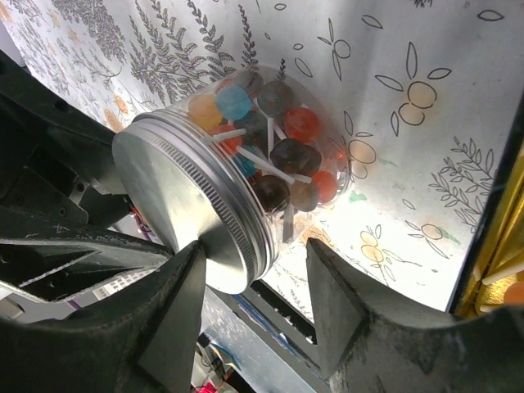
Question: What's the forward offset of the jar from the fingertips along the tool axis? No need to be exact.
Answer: 7 mm

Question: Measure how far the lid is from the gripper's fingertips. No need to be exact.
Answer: 38 mm

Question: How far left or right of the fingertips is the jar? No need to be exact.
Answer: 9 mm left

